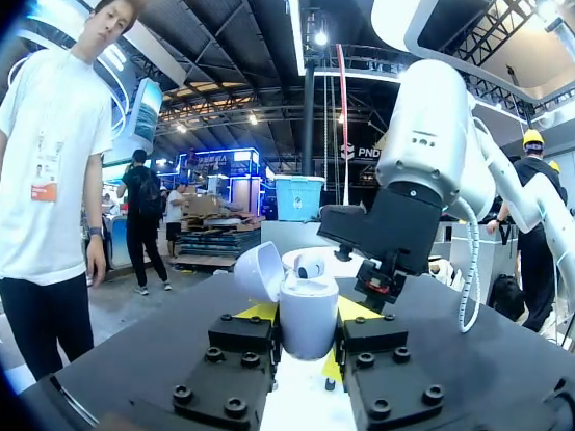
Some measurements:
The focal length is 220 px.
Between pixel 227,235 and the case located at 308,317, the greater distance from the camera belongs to pixel 227,235.
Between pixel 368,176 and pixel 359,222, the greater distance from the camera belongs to pixel 368,176.
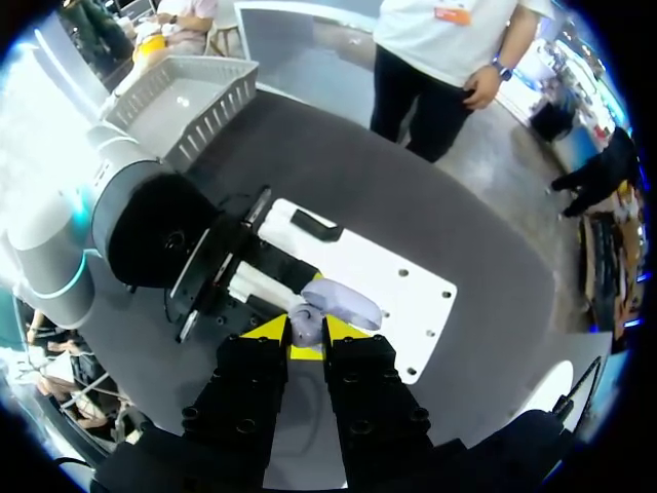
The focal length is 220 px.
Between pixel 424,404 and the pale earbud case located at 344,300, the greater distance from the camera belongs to pixel 424,404.
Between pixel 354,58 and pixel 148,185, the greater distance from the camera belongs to pixel 354,58.
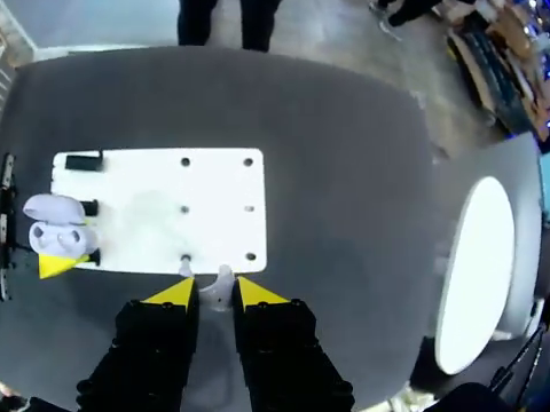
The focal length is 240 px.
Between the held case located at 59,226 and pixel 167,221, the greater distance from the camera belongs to pixel 167,221.
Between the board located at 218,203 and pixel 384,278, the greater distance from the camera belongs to pixel 384,278.
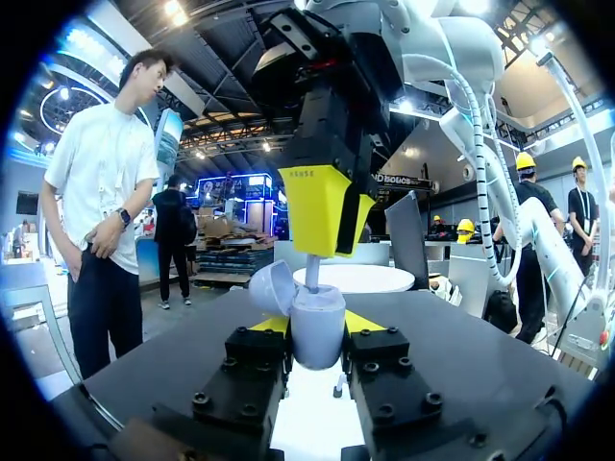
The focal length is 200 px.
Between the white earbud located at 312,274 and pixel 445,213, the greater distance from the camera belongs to pixel 445,213.
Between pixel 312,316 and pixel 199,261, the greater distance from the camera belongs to pixel 199,261.
